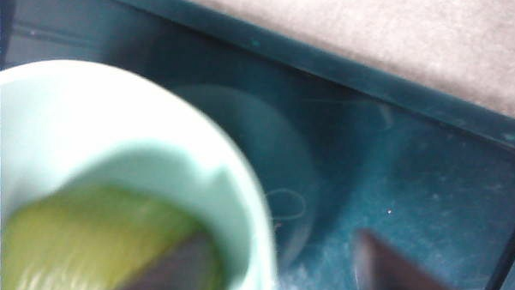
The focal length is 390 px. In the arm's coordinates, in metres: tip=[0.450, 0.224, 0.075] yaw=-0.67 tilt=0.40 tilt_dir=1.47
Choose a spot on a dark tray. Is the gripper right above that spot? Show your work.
Dark tray: at (351, 146)
Spot straight below the gripper: (284, 241)
Error right in the image ≈ 0.020 m
Error up in the image ≈ 0.031 m
Image right, in the arm's axes = (cos(yaw), sin(yaw)) = (cos(-0.67), sin(-0.67)) = (0.784, -0.621)
Image up, in the arm's axes = (-sin(yaw), cos(yaw)) = (0.621, 0.784)
Move = error right * image right + error up * image up = 0.020 * (0.784, -0.621) + 0.031 * (0.621, 0.784) = (0.035, 0.012) m
New position = tip + move = (0.450, 0.224) + (0.035, 0.012) = (0.485, 0.236) m
Distance to move = sqrt(0.035^2 + 0.012^2) = 0.037 m
Lined up (within 0.02 m)? 0.037 >= 0.02, so no
